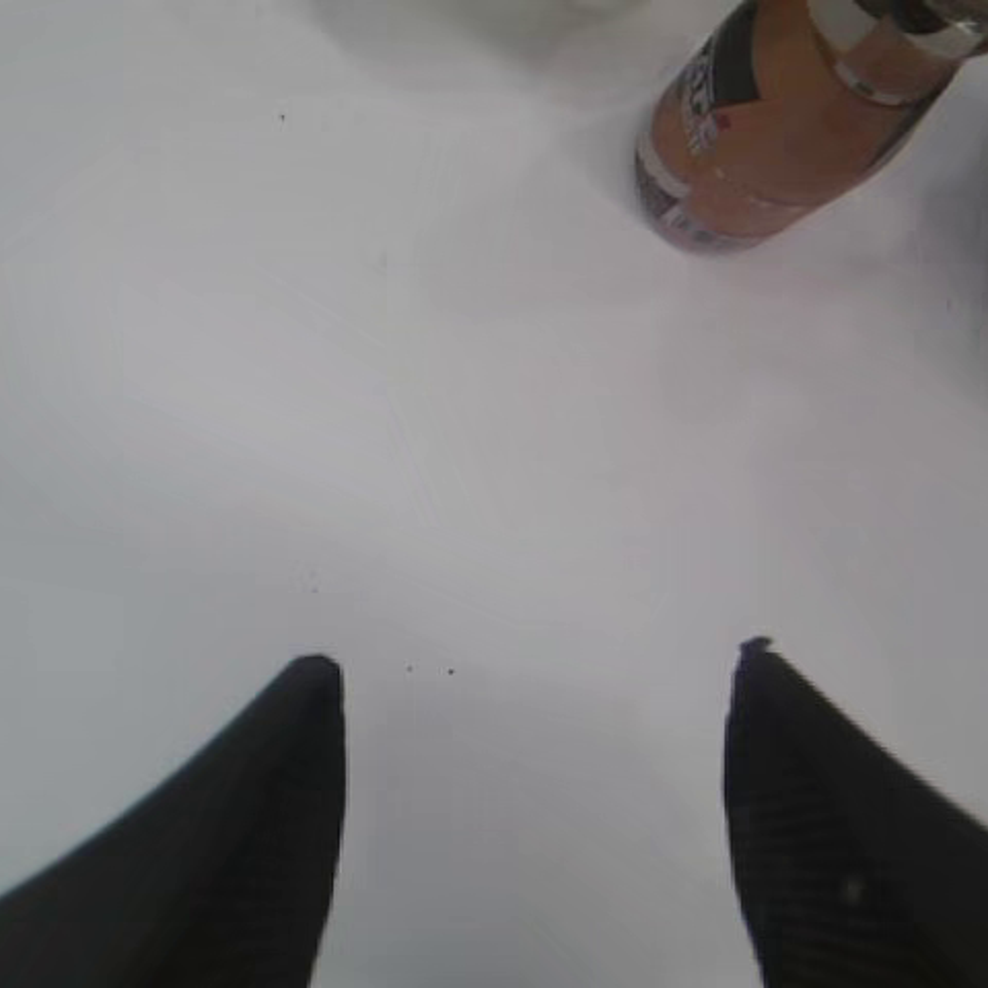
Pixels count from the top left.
* **the coffee at <787, 114> horizontal offset from tool tip (inches):** 2.4 right
* **the coffee at <787, 114> up/down from approach axis (gripper frame) (inches):** 2.5 up
* **remaining gripper advance to the coffee at <787, 114> (inches):** 6.2
